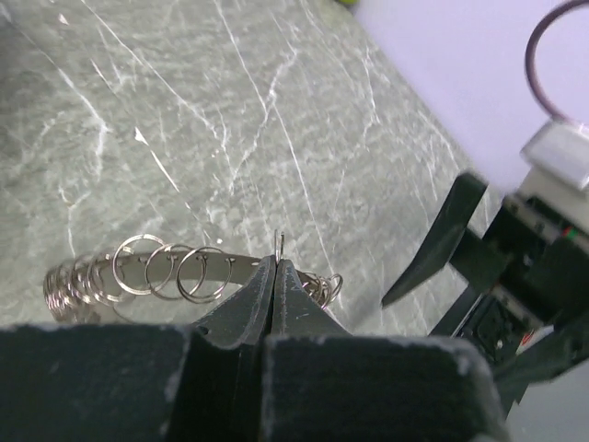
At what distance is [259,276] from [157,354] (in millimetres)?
87

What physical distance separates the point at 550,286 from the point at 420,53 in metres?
0.70

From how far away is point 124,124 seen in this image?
0.43 m

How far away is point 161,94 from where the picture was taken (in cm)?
47.9

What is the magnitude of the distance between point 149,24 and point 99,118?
198 millimetres

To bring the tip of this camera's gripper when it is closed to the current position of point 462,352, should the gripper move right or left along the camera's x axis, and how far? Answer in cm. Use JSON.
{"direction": "right", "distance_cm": 2.2}

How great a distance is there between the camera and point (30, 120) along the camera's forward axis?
0.39 meters

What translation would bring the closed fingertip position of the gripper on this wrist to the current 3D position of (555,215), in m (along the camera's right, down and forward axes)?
(0.175, -0.023, 0.081)

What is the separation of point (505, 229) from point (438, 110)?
618 millimetres

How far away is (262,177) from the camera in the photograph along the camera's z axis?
1.615 feet

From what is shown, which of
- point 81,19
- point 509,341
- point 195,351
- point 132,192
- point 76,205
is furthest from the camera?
point 509,341

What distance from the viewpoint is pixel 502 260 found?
268mm

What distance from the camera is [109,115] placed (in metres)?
0.43

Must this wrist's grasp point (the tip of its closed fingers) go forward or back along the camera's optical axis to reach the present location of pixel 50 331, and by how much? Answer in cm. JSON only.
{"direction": "back", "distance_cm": 11.5}

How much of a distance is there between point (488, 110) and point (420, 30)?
0.744ft

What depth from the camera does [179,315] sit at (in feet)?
1.19

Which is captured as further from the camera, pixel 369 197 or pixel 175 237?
pixel 369 197

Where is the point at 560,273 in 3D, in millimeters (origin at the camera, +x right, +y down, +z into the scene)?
(175, 33, 233)

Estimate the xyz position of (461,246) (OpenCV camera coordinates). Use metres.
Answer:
(0.139, 0.019, 0.296)

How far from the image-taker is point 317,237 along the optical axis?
48.8 cm

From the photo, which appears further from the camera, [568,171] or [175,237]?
[175,237]

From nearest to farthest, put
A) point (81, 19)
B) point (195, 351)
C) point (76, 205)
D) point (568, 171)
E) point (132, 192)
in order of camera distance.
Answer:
point (195, 351) < point (568, 171) < point (76, 205) < point (132, 192) < point (81, 19)

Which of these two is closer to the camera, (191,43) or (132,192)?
(132,192)

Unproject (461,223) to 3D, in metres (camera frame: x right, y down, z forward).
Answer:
(0.123, 0.000, 0.263)

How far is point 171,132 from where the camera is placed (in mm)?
459

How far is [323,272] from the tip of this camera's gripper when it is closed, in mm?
323

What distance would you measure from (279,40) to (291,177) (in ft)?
0.98
